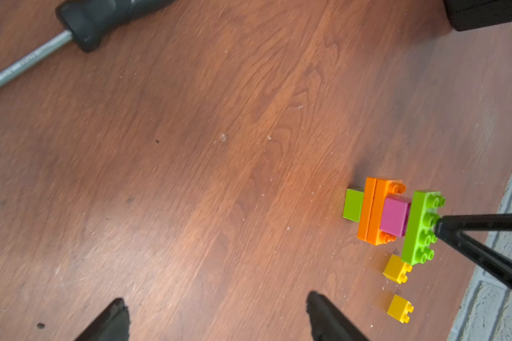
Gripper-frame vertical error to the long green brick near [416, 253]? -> 3.2 inches down
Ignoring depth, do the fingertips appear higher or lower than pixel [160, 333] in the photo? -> Higher
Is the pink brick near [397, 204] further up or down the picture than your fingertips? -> Up
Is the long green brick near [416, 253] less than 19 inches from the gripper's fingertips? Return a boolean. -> True
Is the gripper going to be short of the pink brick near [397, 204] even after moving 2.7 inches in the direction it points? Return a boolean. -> True
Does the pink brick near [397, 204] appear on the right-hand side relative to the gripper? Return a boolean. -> True
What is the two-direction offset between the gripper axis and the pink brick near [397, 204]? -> 6.8 inches right, 1.8 inches down
